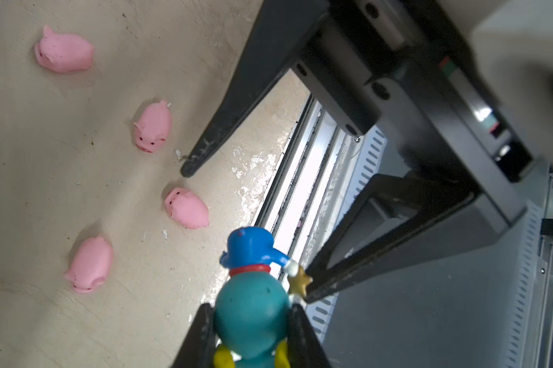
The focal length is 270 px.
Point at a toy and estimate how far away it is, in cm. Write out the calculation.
Pixel: (62, 50)
Opposite edges: (57, 72), (69, 34)
Span in pixels = √((69 − 57)² + (72 − 34)²) = 40 px
Physical span ≈ 3.5 cm
Distance from the camera = focal length × physical span / span in pixels = 270 × 3.5 / 40 = 23.6 cm
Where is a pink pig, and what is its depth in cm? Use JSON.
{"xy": [91, 263], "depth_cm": 23.4}
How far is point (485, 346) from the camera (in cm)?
42.1
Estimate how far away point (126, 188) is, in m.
0.272
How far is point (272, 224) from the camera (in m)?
0.326
